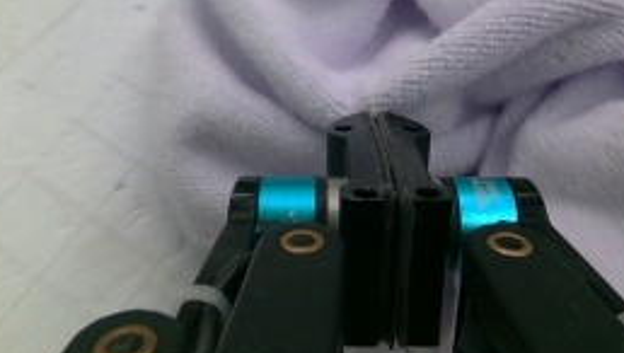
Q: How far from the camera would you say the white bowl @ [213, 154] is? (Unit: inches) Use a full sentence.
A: I can't spot any white bowl.
